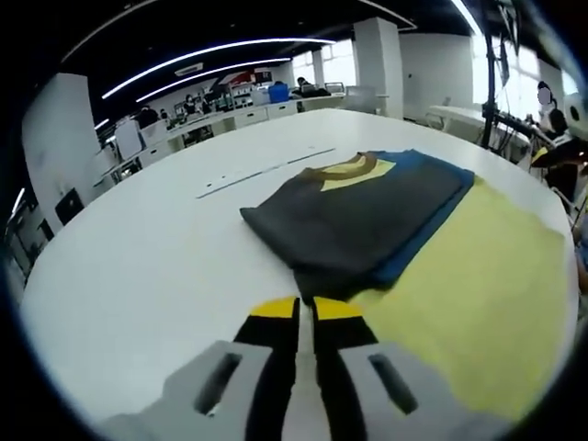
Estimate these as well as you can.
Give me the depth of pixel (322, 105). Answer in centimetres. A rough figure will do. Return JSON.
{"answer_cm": 247}

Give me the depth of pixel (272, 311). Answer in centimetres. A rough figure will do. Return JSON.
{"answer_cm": 9}

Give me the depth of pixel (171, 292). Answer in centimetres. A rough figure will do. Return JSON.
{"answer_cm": 16}

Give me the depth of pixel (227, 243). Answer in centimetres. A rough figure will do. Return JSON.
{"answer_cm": 21}

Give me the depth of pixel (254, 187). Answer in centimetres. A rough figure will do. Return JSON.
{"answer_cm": 30}

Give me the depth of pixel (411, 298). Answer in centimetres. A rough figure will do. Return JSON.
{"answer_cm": 12}

